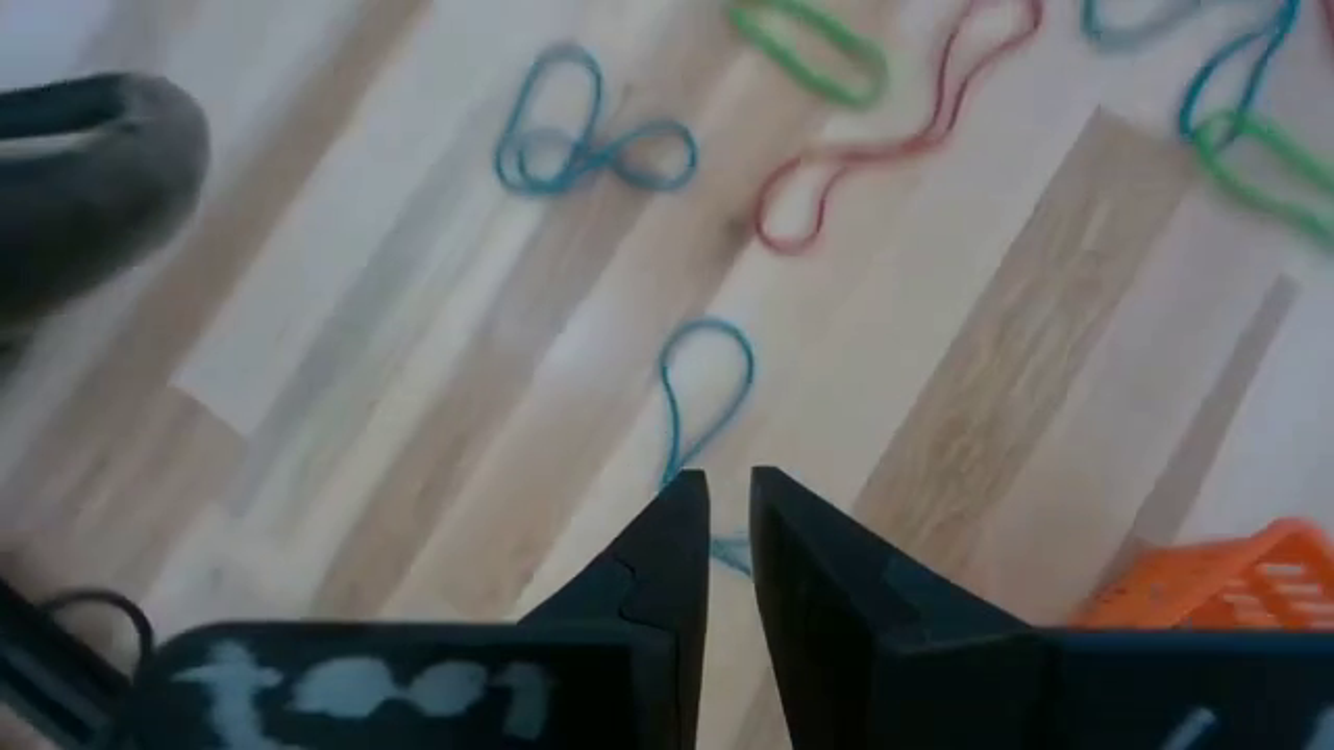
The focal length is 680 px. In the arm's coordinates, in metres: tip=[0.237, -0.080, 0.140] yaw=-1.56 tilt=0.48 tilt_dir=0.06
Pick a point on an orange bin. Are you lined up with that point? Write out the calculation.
Orange bin: pixel (1262, 584)
Where the gripper would land: (711, 483)
Gap right in the image: about 0.175 m
Gap up in the image: about -0.032 m
Image right, in the arm's axes = (cos(yaw), sin(yaw)) = (cos(-1.56), sin(-1.56)) = (0.011, -1.000)
Image up, in the arm's axes = (-sin(yaw), cos(yaw)) = (1.000, 0.011)
Move = gap right * image right + gap up * image up = 0.175 * (0.011, -1.000) + (-0.032) * (1.000, 0.011) = (-0.030, -0.175) m
Target = tip + move = (0.237, -0.080) + (-0.030, -0.175) = (0.207, -0.255) m
Distance to move = sqrt((-0.030)^2 + (-0.175)^2) = 0.178 m
Lined up (within 0.02 m)? 0.178 >= 0.02, so no
